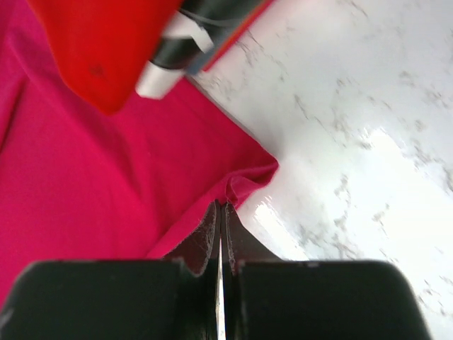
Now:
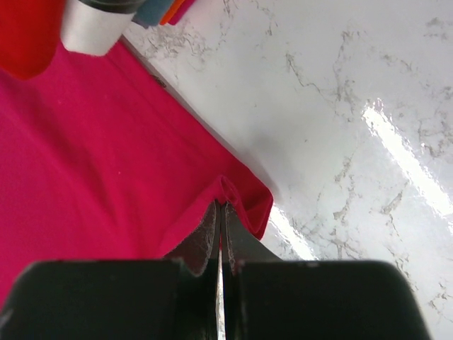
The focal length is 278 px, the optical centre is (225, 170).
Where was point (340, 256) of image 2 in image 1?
[341, 257]
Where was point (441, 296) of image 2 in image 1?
[426, 291]
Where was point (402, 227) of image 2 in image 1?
[391, 232]
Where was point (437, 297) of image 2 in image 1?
[423, 292]
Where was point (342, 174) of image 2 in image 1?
[341, 189]
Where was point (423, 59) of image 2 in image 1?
[398, 100]
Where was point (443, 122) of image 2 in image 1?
[417, 147]
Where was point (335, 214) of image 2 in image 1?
[336, 221]
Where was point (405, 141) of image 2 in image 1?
[389, 162]
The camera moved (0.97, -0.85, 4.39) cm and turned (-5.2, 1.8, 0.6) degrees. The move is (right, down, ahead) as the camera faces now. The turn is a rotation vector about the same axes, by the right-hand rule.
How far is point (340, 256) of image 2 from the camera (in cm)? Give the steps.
Match in image 1: (341, 257)
Lens distortion: small
Without the rotation = (341, 257) rotated by (5.2, -1.8, -0.6) degrees = (329, 228)
Parallax in y = 228 - 256 = -28 px
Pixels from centre = 228 - 170 = 58 px
Depth = (focal length * move down - pixels from centre * move ahead) / parallax = (278 * (-0.85) - 58 * 4.39) / (-28) = (-236.3 - 254.62) / (-28) = -490.92 / (-28) = 17.5 cm
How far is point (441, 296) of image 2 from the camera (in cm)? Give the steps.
Match in image 1: (426, 291)
Lens distortion: small
Without the rotation = (426, 291) rotated by (5.2, -1.8, -0.6) degrees = (408, 258)
Parallax in y = 258 - 296 = -38 px
Pixels from centre = 258 - 170 = 88 px
Depth = (focal length * move down - pixels from centre * move ahead) / parallax = (278 * (-0.85) - 88 * 4.39) / (-38) = (-236.3 - 386.32) / (-38) = -622.62 / (-38) = 16.4 cm
